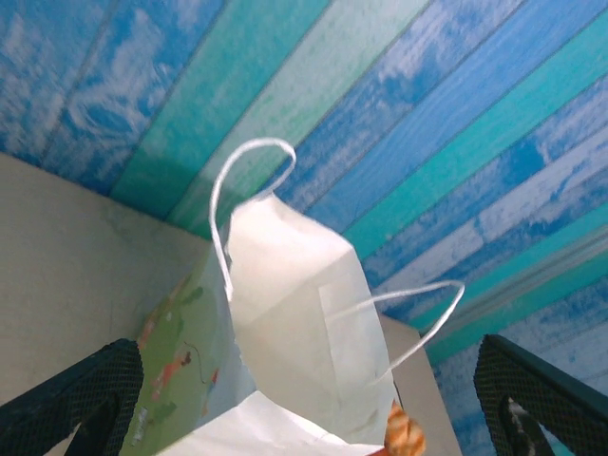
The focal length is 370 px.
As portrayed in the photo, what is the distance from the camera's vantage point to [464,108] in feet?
1.831

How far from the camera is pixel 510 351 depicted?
3.14 inches

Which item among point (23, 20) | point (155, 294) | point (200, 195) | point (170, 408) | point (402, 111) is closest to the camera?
point (170, 408)

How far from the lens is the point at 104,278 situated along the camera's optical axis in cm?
47.5

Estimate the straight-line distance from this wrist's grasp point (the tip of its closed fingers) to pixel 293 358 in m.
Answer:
0.321

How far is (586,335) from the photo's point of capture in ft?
2.458

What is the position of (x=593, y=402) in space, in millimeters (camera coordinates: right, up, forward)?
(47, -29, 60)

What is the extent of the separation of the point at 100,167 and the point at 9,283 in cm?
20.9

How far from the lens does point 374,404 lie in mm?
300

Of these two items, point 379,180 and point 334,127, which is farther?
point 379,180

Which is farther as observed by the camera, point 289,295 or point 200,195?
point 200,195

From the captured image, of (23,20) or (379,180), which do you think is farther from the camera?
(379,180)

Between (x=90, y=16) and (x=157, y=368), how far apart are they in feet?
1.271

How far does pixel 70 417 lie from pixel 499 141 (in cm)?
67.5

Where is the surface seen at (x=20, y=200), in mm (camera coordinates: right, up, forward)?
(-360, 35, 462)

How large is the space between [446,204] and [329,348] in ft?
1.441

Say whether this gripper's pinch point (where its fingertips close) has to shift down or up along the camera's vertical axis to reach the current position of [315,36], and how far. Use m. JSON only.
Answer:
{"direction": "up", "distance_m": 0.273}

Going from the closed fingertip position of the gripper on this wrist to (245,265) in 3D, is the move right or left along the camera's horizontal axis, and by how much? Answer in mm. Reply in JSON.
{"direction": "left", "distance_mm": 64}

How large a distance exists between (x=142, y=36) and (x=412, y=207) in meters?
0.503

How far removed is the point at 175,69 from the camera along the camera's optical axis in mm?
465

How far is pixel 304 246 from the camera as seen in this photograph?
390 millimetres

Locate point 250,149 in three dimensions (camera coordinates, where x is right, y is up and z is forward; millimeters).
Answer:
(-83, 119, 559)

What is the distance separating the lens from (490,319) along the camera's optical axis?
2.977 feet

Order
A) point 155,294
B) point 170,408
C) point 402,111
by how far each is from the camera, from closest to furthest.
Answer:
point 170,408
point 155,294
point 402,111

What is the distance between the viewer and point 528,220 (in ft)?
2.475

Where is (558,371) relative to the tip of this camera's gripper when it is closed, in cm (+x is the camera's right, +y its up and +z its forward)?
(4.8, 0.5, -2.4)

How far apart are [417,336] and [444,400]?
16.2 cm
